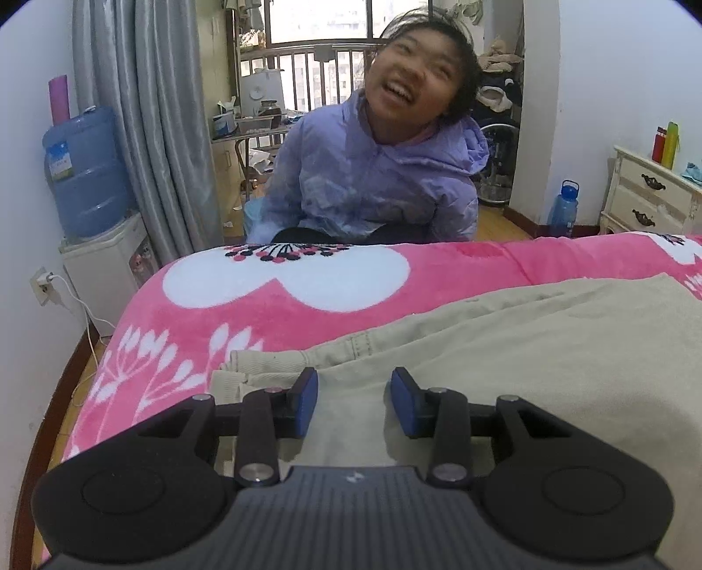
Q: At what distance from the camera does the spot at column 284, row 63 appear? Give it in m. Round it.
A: I'd estimate 2.1 meters.
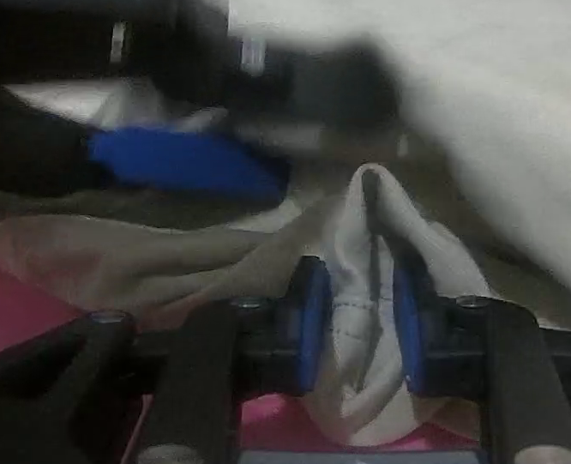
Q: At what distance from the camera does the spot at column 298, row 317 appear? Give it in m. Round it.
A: I'd estimate 0.1 meters.
